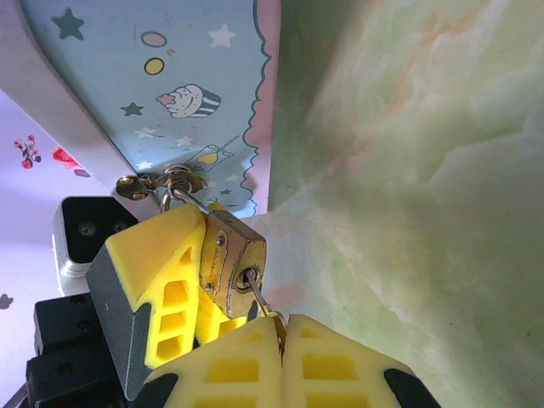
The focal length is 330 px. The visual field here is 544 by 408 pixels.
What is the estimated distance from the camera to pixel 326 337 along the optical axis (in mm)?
77

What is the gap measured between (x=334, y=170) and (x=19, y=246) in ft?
2.563

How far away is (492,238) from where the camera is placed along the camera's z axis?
0.074 meters

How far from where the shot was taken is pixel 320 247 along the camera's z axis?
6.27 inches

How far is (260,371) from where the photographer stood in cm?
6.5

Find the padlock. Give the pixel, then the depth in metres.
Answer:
[229,259], 0.107 metres

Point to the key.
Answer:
(258, 294)

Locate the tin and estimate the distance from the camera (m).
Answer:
(171, 86), 0.102 m

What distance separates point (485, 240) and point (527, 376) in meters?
0.029

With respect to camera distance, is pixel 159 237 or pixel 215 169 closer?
pixel 159 237

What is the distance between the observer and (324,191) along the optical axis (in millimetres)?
149

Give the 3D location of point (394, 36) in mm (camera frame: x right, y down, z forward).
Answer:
(35, -49, 96)

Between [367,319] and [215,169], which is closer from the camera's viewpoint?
[367,319]

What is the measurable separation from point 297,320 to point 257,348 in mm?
16

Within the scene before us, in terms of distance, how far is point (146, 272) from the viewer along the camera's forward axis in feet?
0.369

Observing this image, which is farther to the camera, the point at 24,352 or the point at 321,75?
the point at 24,352

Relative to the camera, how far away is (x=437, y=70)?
0.083 m

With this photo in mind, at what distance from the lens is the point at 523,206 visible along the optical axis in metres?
0.067

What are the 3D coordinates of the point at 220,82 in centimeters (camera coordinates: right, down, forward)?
(-1.7, -3.9, 10.5)

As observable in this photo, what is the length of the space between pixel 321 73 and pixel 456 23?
68 millimetres
